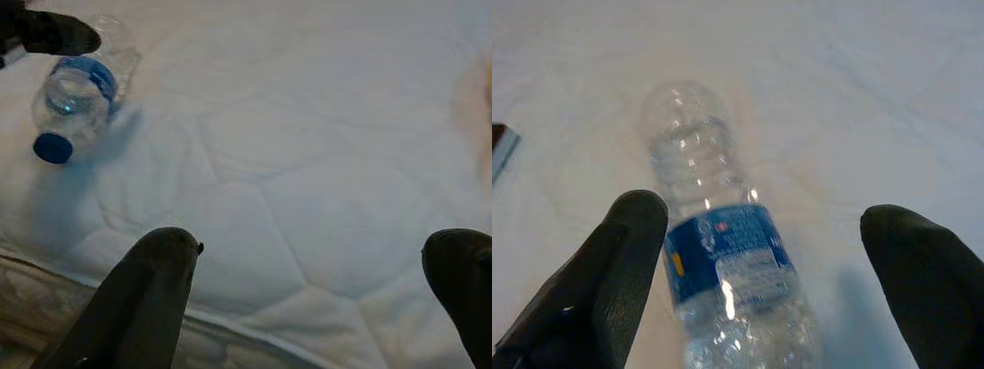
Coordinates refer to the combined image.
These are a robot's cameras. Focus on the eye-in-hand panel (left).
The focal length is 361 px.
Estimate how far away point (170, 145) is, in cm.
34.0
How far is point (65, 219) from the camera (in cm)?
33.1
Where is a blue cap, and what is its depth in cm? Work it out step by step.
Location: (53, 146)
Edges: (46, 161), (59, 136)
Size in pixels = sqrt((59 - 46)**2 + (161 - 136)**2) = 28 px
Real size ~ 2.7 cm
Distance = focal length * real size / size in pixels = 361 * 2.7 / 28 = 34.8 cm
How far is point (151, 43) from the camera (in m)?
0.480
